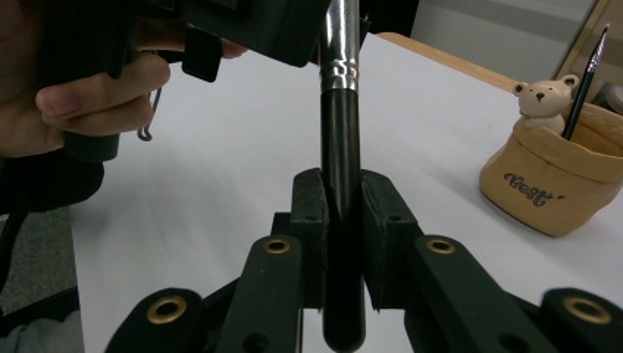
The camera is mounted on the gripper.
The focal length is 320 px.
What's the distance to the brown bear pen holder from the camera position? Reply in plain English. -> The brown bear pen holder appears at a camera distance of 21.7 cm.
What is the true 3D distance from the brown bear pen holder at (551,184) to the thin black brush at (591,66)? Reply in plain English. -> The distance of the brown bear pen holder at (551,184) from the thin black brush at (591,66) is about 9.7 cm.
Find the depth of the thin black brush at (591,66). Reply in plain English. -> From the lens, the thin black brush at (591,66) is about 23.4 cm away.
